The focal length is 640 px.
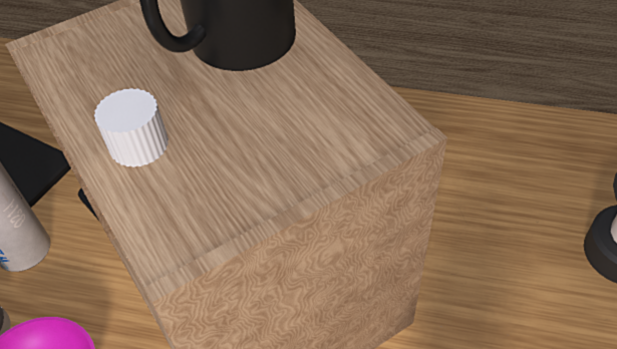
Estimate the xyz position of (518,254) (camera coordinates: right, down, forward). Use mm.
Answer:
(204, 78, 614)

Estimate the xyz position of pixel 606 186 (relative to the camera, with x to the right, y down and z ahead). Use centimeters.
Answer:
(31.2, 1.2, 66.0)

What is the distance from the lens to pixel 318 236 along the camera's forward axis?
372 mm

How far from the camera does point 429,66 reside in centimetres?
218.8

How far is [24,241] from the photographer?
1.971ft

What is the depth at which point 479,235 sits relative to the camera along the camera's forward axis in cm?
63.0

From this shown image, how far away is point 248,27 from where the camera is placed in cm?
40.2

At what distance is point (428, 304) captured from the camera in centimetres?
58.4

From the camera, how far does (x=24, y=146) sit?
718 millimetres

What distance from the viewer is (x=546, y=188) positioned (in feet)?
2.17
